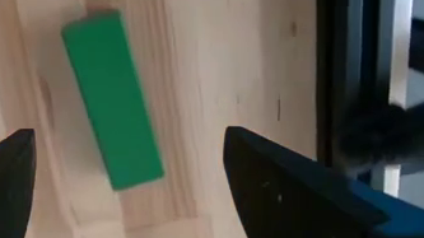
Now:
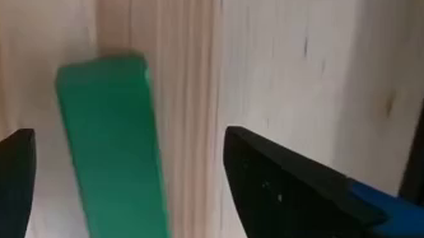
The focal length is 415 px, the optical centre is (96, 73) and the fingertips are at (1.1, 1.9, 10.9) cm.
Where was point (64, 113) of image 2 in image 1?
[71, 60]
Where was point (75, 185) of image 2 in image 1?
[87, 117]
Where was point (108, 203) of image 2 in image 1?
[111, 126]
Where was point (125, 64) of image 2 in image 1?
[107, 18]
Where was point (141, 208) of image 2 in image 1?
[133, 125]
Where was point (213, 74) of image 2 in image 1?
[168, 19]
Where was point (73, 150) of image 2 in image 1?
[81, 89]
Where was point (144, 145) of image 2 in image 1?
[129, 79]
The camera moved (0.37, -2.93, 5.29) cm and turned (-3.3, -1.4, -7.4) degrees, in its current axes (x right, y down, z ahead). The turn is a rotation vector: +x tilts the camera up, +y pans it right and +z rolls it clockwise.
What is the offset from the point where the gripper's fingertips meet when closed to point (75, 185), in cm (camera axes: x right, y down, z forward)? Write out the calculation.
Same point in image 1: (87, 117)
Lens distortion: small
With the camera's turn undone = (87, 117) rotated by (3.3, 1.4, 7.4) degrees = (93, 92)
Parallax in y = 92 − 185 = -93 px
Pixels from centre = 92 − 73 = 19 px
Depth = (focal length × move down − pixels from centre × move ahead) ÷ parallax = (415 × (-2.93) − 19 × 5.29) ÷ (-93) = (-1215.95 − 100.51) ÷ (-93) = -1316.46 ÷ (-93) = 14.2 cm
Right of the camera = (x − centre x) × depth ÷ focal length = (75 − 96) × 14.2 ÷ 415 = -0.7 cm
Down from the camera = (y − centre y) × depth ÷ focal length = (185 − 73) × 14.2 ÷ 415 = 3.8 cm
Offset = (right, down, depth) − fingertips = (-0.7, 3.8, 14.2) − (1.1, 1.9, 10.9) = (-1.8, 1.9, 3.3) cm
Between the fingers? no
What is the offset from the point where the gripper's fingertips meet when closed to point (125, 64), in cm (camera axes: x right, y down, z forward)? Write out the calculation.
Same point in image 1: (107, 18)
Lens distortion: small
With the camera's turn undone = (107, 18) rotated by (3.3, 1.4, 7.4) degrees = (126, -4)
Parallax in y = -4 − 64 = -68 px
Pixels from centre = -4 − 73 = -77 px
Depth = (focal length × move down − pixels from centre × move ahead) ÷ parallax = (415 × (-2.93) − (-77) × 5.29) ÷ (-68) = (-1215.95 − (-407.33)) ÷ (-68) = -808.62 ÷ (-68) = 11.9 cm
Right of the camera = (x − centre x) × depth ÷ focal length = (125 − 96) × 11.9 ÷ 415 = 0.8 cm
Down from the camera = (y − centre y) × depth ÷ focal length = (64 − 73) × 11.9 ÷ 415 = -0.3 cm
Offset = (right, down, depth) − fingertips = (0.8, -0.3, 11.9) − (1.1, 1.9, 10.9) = (-0.3, -2.2, 1.0) cm
Between the fingers? no
